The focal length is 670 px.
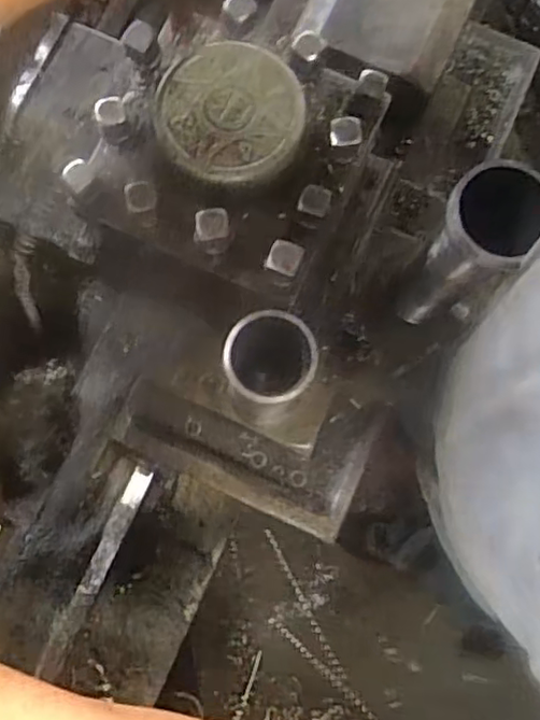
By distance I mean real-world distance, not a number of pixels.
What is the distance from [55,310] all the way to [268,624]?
0.924 metres

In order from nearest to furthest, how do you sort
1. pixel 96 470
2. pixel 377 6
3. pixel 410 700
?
pixel 377 6
pixel 96 470
pixel 410 700

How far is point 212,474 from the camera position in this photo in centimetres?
54.0

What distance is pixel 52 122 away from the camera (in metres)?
0.536

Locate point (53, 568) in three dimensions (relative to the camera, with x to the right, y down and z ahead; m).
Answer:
(-0.175, 0.168, 0.544)

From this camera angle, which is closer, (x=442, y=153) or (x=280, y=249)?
(x=280, y=249)

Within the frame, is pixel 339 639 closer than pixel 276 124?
No

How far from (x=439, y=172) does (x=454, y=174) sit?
1.3cm

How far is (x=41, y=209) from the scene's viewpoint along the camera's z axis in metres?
0.526

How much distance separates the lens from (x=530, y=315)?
336 millimetres

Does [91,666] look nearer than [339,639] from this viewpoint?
Yes

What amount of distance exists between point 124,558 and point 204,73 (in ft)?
1.425

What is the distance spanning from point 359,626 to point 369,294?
986 millimetres

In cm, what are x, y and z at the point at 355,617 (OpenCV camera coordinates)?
(16.8, 50.4, 134.9)

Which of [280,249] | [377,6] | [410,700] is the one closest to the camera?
[280,249]

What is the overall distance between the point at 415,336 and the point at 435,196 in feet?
0.432

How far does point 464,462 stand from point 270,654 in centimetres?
105.4

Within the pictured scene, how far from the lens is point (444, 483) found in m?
0.460

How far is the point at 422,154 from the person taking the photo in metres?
0.586

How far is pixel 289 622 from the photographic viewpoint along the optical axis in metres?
1.335

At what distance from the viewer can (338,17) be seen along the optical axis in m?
0.497

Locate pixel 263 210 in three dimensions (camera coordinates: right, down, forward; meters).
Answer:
(-0.004, -0.087, 0.386)

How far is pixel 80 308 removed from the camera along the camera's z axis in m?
0.652
